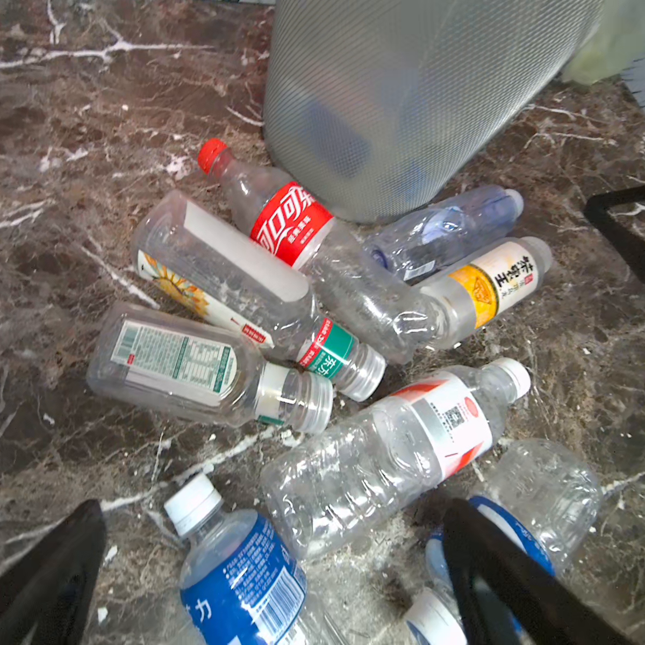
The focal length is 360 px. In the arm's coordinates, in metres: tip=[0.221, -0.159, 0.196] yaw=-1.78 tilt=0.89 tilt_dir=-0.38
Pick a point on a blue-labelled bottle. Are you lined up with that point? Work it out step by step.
Blue-labelled bottle: at (245, 575)
Going straight down, the gripper lands at: (218, 498)
Gap right in the image ≈ 0.015 m
Gap up in the image ≈ -0.035 m
Image right, in the arm's axes = (cos(yaw), sin(yaw)) = (cos(-1.78), sin(-1.78)) = (-0.208, -0.978)
Image up, in the arm's axes = (-sin(yaw), cos(yaw)) = (0.978, -0.208)
Move = gap right × image right + gap up × image up = 0.015 × (-0.208, -0.978) + (-0.035) × (0.978, -0.208) = (-0.037, -0.007) m
Goal = tip + move = (0.221, -0.159) + (-0.037, -0.007) = (0.184, -0.166) m
Length of the move = √((-0.037)² + (-0.007)²) = 0.038 m
Lined up (within 0.02 m)? 0.038 ≥ 0.02, so no
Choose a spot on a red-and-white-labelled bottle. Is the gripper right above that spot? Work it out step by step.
Red-and-white-labelled bottle: at (406, 441)
Going straight down, the gripper lands at: (218, 498)
Gap right in the image ≈ 0.120 m
Gap up in the image ≈ 0.031 m
Image right, in the arm's axes = (cos(yaw), sin(yaw)) = (cos(-1.78), sin(-1.78)) = (-0.208, -0.978)
Image up, in the arm's axes = (-sin(yaw), cos(yaw)) = (0.978, -0.208)
Move = gap right × image right + gap up × image up = 0.120 × (-0.208, -0.978) + 0.031 × (0.978, -0.208) = (0.005, -0.124) m
Goal = tip + move = (0.221, -0.159) + (0.005, -0.124) = (0.226, -0.283) m
Length of the move = √(0.005² + (-0.124)²) = 0.124 m
Lined up (within 0.02 m)? 0.124 ≥ 0.02, so no
